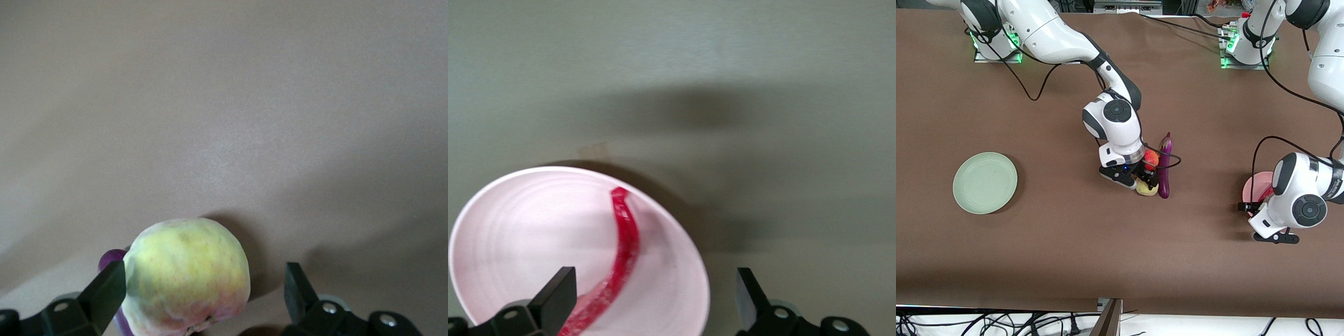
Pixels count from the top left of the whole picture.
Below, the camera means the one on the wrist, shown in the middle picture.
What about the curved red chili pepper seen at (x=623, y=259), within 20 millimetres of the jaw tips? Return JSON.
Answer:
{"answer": false}
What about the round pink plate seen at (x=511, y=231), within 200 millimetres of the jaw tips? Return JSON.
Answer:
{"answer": true}
